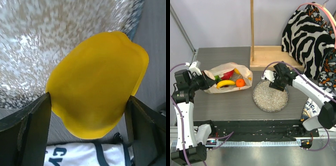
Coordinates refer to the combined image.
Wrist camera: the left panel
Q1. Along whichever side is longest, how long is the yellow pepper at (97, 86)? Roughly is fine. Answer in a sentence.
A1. It measures roughly 0.09 m.

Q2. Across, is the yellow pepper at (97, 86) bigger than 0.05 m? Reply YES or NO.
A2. YES

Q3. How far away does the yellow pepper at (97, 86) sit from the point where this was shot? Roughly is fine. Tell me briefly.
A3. Maybe 0.13 m.

